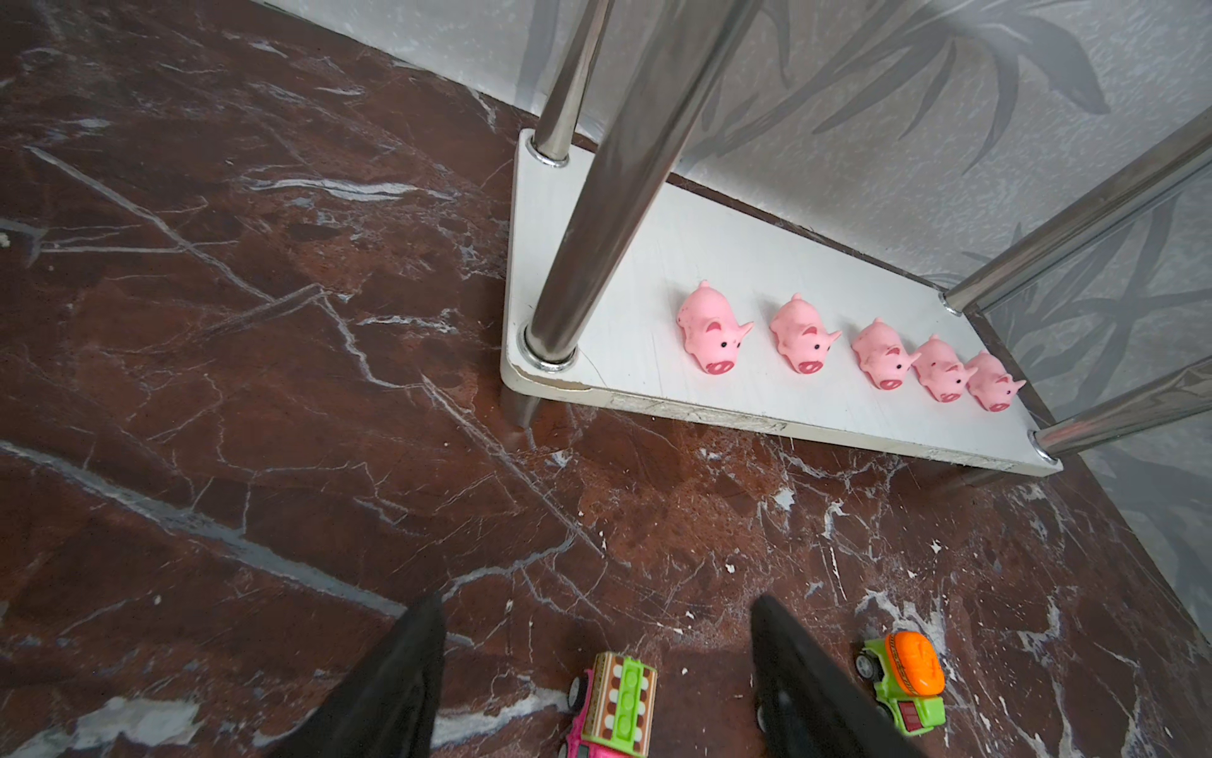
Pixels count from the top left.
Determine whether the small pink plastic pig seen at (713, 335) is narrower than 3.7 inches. yes
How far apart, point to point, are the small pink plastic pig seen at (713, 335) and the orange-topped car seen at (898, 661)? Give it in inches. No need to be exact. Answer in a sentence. As the crow flies, the small pink plastic pig seen at (713, 335) to the orange-topped car seen at (898, 661) is 8 inches.
